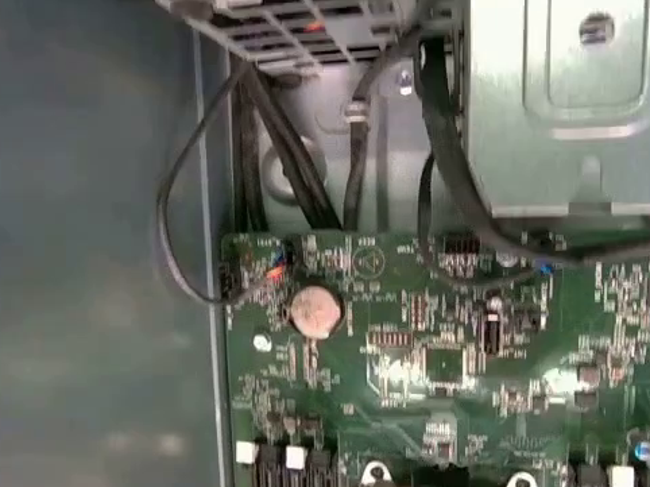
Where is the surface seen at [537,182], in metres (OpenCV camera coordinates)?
(0.044, -0.012, 0.111)

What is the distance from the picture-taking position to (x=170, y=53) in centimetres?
18.4

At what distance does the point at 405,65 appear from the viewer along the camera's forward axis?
0.663 ft

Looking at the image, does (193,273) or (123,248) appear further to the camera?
(193,273)

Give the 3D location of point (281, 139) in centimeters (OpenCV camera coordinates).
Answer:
(-1.7, -4.1, 21.3)

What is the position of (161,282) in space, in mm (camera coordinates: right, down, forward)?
(-54, 13, 177)

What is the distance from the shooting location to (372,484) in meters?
0.21

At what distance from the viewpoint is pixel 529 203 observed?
0.367 ft

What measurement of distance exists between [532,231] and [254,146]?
114mm

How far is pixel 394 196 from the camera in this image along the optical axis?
0.699ft

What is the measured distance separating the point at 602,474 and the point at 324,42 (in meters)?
0.17

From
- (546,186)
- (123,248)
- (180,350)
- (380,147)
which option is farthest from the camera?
(380,147)

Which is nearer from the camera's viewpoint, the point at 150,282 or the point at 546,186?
the point at 546,186

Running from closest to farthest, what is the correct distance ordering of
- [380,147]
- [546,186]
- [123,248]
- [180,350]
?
[546,186] → [123,248] → [180,350] → [380,147]

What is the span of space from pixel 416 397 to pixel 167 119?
0.14 metres

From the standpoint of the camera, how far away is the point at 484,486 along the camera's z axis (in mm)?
200

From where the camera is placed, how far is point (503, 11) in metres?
0.11

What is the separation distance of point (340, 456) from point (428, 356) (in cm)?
5.6

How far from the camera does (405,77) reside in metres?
0.20

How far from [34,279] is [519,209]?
109mm

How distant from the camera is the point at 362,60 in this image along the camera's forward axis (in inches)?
7.77

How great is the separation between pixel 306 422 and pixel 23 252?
13.1 centimetres

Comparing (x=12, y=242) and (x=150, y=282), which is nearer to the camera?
(x=12, y=242)
